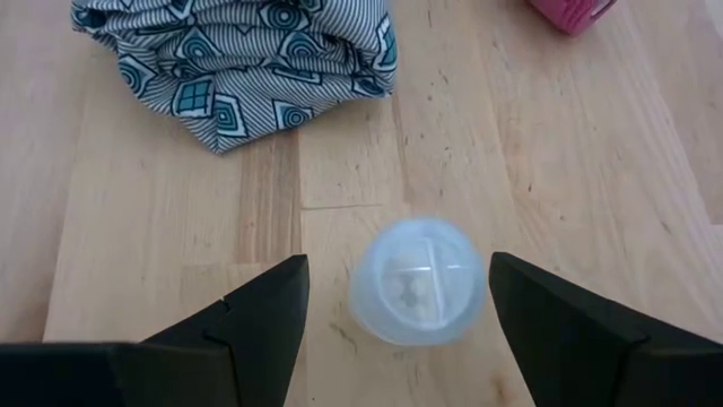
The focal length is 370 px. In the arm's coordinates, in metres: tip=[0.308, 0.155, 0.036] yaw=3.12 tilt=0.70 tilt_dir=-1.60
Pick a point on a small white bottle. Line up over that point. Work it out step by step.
Small white bottle: at (417, 280)
Going straight down, the gripper lands at: (398, 269)
Offset right in the image ≈ 0.002 m
Offset up in the image ≈ -0.006 m
Image right, in the arm's axes = (cos(yaw), sin(yaw)) = (cos(3.12), sin(3.12)) = (-1.000, 0.022)
Image up, in the arm's axes = (-sin(yaw), cos(yaw)) = (-0.022, -1.000)
Move = offset right × image right + offset up × image up = 0.002 × (-1.000, 0.022) + (-0.006) × (-0.022, -1.000) = (-0.002, 0.006) m
New position = tip + move = (0.308, 0.155) + (-0.002, 0.006) = (0.306, 0.161) m
Length of the move = √((-0.002)² + 0.006²) = 0.006 m
Lined up already (within 0.02 m)? 0.006 < 0.02, so yes
